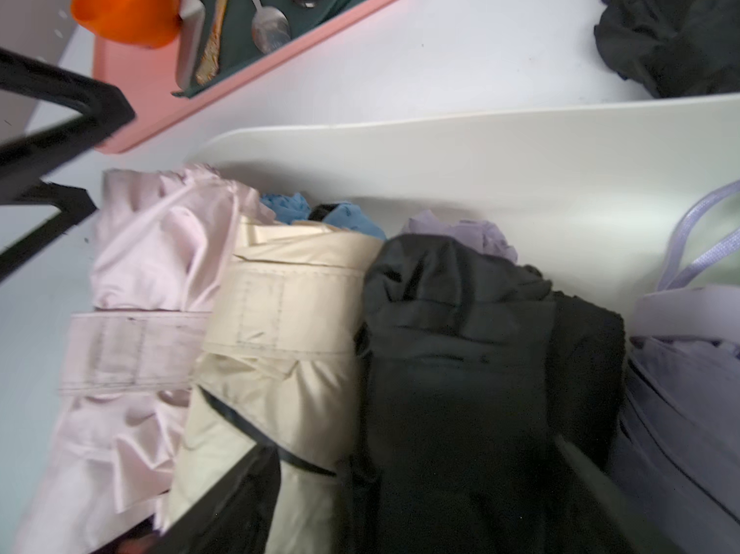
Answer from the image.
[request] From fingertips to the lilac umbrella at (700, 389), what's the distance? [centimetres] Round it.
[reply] 11
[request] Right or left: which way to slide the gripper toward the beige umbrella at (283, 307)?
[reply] left
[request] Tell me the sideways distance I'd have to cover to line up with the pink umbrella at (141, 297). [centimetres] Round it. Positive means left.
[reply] 12
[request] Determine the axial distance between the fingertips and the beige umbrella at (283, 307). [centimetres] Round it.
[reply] 4
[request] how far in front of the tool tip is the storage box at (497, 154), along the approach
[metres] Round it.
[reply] 0.13
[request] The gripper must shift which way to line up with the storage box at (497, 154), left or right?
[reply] right
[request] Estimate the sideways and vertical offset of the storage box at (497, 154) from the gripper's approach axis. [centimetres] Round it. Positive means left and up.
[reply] -5, 6
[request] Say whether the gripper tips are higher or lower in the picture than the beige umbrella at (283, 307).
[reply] lower
